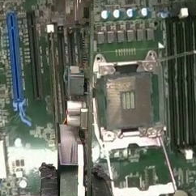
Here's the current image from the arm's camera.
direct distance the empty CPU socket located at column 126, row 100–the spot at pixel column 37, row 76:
3.9 inches
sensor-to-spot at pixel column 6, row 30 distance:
12.5 inches
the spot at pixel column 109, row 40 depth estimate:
13.0 inches
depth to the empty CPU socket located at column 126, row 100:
13.7 inches
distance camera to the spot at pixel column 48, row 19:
12.7 inches
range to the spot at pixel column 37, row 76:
12.9 inches
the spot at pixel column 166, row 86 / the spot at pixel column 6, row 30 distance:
7.1 inches
